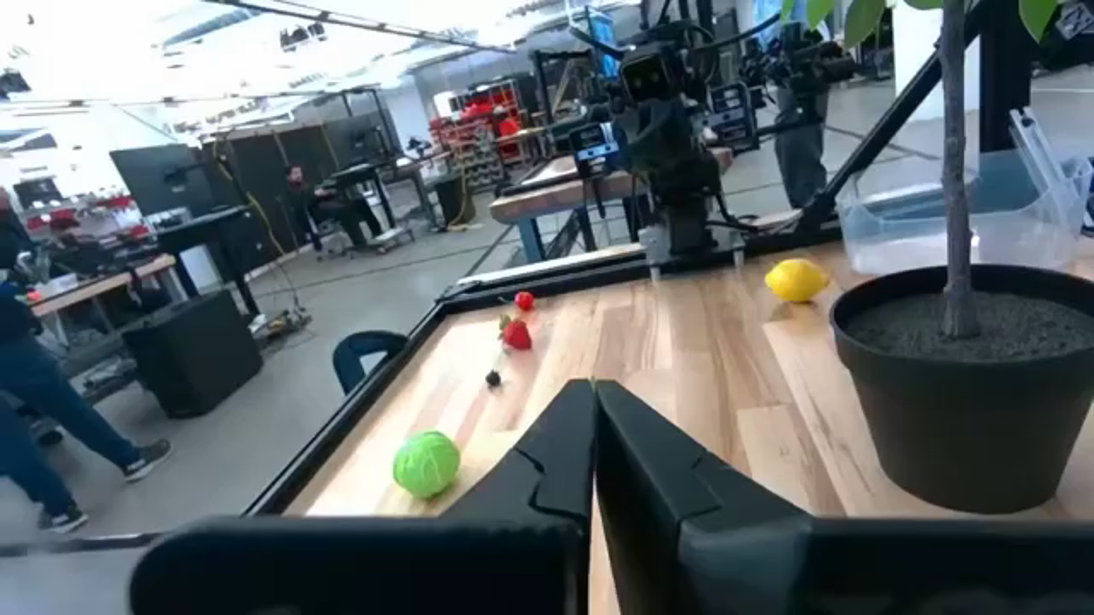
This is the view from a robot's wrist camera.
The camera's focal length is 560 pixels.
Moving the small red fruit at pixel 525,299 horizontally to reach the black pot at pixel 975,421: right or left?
right
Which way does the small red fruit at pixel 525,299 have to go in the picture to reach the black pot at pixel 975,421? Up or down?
down
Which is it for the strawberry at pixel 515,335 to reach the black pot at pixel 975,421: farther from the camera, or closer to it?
closer
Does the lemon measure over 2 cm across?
yes
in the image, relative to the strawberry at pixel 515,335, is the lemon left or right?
right
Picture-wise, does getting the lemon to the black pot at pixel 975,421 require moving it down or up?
down
